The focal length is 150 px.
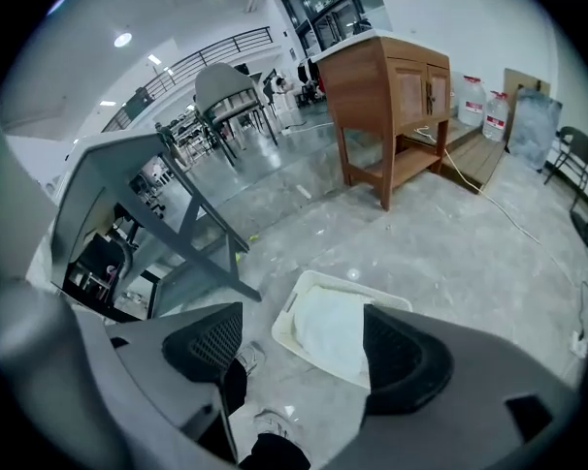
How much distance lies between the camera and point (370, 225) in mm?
682

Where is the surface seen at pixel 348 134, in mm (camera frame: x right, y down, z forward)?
(335, -622, 758)

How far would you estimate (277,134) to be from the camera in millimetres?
1536

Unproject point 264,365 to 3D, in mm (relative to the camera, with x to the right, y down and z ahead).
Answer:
(-119, 514, 456)

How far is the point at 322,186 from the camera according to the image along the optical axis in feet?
2.983

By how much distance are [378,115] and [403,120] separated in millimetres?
95

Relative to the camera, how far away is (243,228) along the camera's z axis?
88.3 cm

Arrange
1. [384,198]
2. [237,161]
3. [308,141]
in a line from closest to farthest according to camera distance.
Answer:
[384,198]
[308,141]
[237,161]

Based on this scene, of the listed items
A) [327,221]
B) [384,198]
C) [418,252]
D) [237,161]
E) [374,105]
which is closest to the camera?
[374,105]

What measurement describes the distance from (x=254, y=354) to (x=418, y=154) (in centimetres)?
141.1

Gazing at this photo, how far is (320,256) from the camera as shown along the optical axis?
0.680m

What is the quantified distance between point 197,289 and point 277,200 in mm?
636

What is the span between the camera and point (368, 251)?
0.606 metres

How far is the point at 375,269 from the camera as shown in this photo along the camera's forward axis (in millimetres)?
547

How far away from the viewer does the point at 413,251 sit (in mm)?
522

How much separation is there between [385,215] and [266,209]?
67.4cm

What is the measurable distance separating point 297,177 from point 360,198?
398 mm

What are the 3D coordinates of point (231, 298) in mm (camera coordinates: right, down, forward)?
(-332, 339, 707)

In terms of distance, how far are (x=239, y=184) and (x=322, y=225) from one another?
1.824ft

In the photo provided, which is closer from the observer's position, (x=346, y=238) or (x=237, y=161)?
(x=346, y=238)

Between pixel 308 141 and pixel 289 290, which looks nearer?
pixel 289 290

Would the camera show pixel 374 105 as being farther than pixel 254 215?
No

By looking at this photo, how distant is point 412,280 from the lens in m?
0.460
